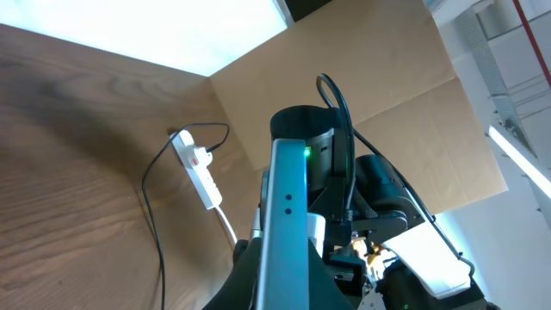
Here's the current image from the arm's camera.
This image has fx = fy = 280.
In terms of distance from the camera, by what margin does pixel x=410, y=144 exceed pixel x=269, y=203 in metres? Number only. 0.86
which one closer to camera, pixel x=271, y=46 or pixel x=538, y=164? pixel x=271, y=46
the depth at pixel x=489, y=63 in metres? Number only. 3.18
Camera distance of pixel x=493, y=109 in metres? Number only. 3.43
Work out how far pixel x=536, y=272 is from the camera's viewpoint. (Unit: metres) Number only. 3.36
Could you work out the distance between pixel x=269, y=203 and pixel x=493, y=109 in metres? Number only. 4.32
